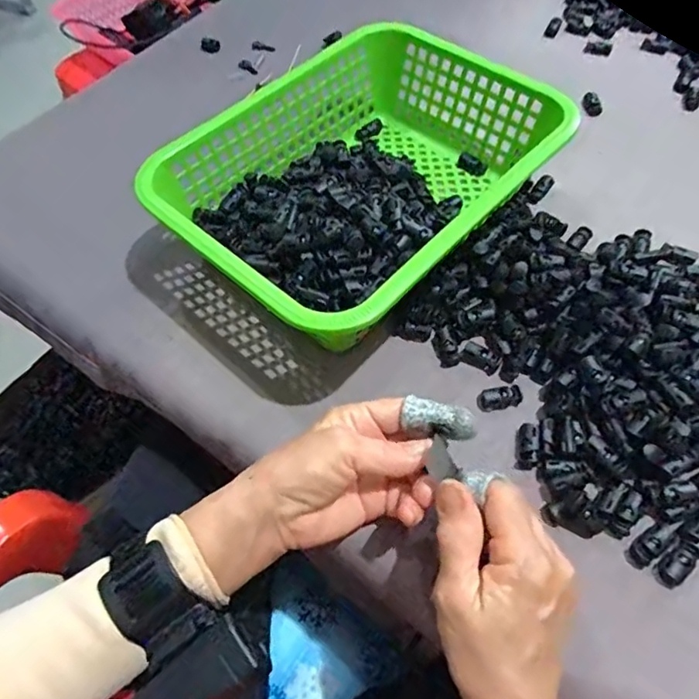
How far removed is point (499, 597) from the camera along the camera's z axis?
255 mm

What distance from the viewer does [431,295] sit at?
40.8 centimetres

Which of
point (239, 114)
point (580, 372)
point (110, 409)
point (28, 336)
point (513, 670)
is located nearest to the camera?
point (513, 670)

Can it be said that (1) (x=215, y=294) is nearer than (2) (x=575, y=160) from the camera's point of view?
Yes

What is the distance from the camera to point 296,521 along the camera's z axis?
29.6 cm

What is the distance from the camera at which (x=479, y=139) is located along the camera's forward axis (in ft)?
1.599

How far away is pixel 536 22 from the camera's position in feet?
2.052

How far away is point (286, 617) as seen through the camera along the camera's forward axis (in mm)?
440

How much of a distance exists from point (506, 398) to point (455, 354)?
47 millimetres

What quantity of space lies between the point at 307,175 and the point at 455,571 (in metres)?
0.331

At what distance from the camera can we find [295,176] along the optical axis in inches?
18.11

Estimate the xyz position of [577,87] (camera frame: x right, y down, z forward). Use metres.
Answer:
(0.236, -0.270, 0.554)

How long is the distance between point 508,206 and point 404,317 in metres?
0.139

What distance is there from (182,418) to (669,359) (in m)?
0.334

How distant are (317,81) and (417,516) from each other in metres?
0.374

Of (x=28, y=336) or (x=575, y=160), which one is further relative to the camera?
(x=28, y=336)

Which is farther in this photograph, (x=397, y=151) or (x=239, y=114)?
(x=397, y=151)

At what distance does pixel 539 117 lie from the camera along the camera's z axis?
1.447ft

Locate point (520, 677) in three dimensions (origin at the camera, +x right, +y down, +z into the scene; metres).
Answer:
(0.078, 0.150, 0.246)

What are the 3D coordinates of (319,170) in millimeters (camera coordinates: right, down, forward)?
(-25, -152, 457)

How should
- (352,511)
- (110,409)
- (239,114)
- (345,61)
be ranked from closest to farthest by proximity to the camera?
(352,511), (239,114), (345,61), (110,409)

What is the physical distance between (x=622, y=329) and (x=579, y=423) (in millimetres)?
72

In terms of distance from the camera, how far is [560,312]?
0.385m
